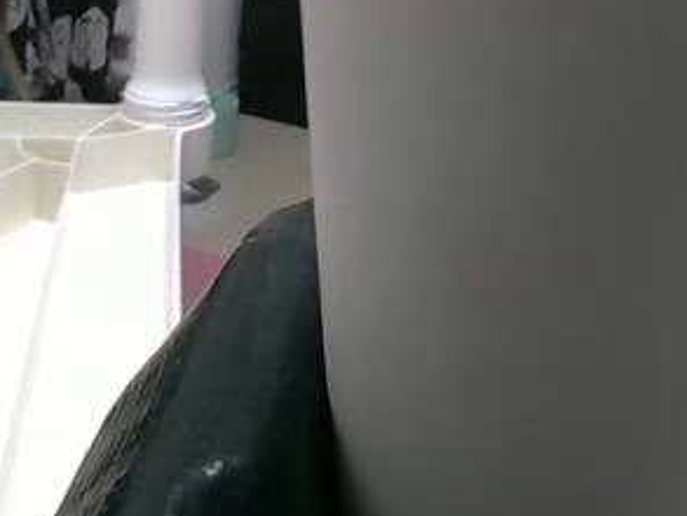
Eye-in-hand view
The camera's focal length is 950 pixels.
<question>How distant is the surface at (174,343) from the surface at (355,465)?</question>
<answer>1.4cm</answer>
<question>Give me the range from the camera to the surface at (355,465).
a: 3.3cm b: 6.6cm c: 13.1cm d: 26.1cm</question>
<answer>b</answer>
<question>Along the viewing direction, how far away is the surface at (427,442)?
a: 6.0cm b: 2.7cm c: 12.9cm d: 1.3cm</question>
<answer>a</answer>
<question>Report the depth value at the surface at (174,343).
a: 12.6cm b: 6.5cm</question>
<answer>b</answer>
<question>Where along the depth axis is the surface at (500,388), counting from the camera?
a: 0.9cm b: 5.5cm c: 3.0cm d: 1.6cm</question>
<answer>b</answer>
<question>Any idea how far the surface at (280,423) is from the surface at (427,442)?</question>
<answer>0.9cm</answer>
